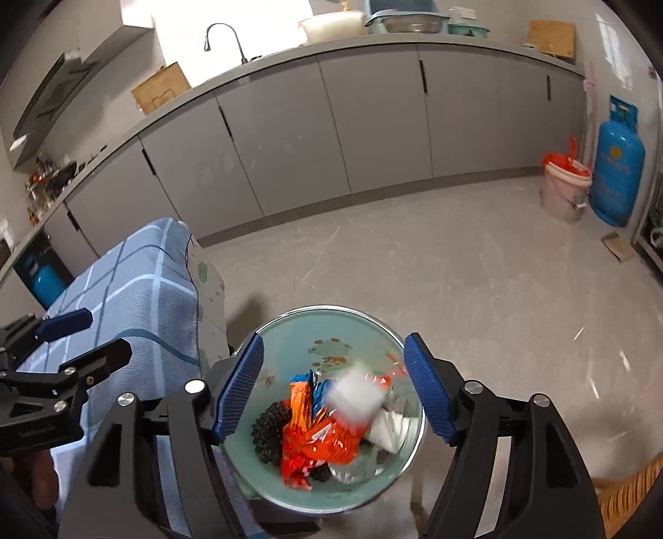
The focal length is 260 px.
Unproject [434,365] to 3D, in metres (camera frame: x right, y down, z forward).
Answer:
(0.039, 0.035, 0.087)

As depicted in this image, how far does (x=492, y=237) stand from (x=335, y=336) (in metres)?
0.848

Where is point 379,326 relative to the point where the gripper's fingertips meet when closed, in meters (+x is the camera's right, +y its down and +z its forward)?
(0.045, 0.017, 0.118)

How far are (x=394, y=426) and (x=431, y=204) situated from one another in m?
1.034

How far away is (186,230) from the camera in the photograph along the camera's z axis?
0.524 metres

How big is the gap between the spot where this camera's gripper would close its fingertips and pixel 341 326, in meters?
0.165

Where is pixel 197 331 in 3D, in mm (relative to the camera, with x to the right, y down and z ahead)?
(-172, 74, 288)

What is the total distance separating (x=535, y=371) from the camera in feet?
1.561

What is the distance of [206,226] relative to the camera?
3.829ft

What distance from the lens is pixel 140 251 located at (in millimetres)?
328

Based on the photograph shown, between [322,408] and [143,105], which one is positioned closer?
[322,408]

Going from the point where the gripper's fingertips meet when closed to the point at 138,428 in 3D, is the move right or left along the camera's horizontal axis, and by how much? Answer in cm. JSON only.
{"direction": "left", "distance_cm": 6.0}

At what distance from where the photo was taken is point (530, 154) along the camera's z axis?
98.9 cm

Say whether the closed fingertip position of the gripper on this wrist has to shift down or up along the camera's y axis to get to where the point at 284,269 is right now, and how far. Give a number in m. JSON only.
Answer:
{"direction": "up", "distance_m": 0.048}

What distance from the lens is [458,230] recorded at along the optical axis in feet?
3.032

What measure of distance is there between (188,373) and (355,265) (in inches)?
29.26

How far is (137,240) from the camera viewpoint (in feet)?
1.215

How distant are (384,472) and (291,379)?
0.610 feet

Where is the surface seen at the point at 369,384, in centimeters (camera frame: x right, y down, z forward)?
(4.1, 12.4, 26.3)

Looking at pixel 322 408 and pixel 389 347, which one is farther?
pixel 322 408

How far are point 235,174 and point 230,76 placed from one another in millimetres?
442

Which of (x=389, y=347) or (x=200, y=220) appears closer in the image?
(x=389, y=347)

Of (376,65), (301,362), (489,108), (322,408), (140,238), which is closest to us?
(322,408)

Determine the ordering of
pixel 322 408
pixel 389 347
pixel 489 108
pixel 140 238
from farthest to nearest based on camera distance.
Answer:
pixel 489 108 > pixel 140 238 > pixel 322 408 > pixel 389 347

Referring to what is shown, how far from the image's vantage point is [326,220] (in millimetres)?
1165

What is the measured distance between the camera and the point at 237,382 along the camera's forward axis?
82mm

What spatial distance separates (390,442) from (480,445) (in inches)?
9.61
